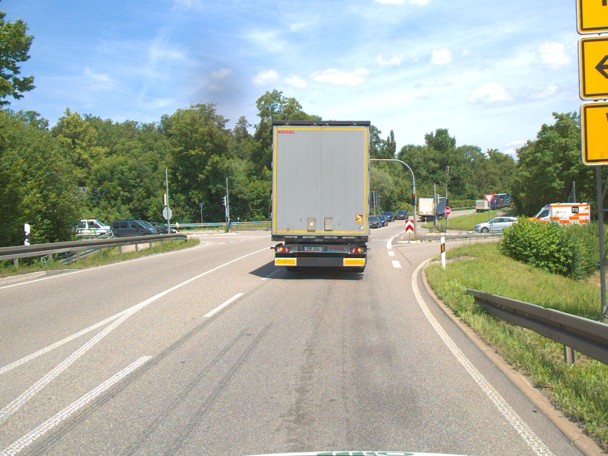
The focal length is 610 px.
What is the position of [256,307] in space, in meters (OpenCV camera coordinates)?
(-0.85, 1.37, 11.08)

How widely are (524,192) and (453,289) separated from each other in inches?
2465

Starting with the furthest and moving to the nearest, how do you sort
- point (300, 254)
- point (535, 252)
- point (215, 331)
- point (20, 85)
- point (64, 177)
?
point (64, 177) → point (535, 252) → point (20, 85) → point (300, 254) → point (215, 331)

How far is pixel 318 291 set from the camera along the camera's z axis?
13.5 metres

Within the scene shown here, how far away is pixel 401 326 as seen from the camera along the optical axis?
29.5 feet

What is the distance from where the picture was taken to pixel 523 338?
7.10 m

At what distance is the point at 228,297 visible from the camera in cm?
1265

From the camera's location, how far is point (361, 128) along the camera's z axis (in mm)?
15605

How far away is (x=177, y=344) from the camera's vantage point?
7888 millimetres

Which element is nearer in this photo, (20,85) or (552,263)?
(20,85)

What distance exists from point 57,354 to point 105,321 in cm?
231

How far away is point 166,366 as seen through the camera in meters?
6.66

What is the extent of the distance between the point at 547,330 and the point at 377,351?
201 centimetres

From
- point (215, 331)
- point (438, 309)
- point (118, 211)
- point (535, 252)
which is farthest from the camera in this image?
point (118, 211)

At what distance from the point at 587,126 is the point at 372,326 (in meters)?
3.95

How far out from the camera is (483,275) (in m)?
15.2

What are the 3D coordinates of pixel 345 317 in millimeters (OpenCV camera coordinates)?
(680, 1399, 10085)

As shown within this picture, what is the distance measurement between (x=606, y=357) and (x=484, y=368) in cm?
174

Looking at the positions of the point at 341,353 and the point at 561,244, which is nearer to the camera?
the point at 341,353

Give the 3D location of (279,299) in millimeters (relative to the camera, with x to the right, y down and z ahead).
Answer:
(-484, 1356, 12252)

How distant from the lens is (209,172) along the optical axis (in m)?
74.7

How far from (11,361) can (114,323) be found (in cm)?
258

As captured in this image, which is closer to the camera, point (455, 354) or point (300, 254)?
point (455, 354)
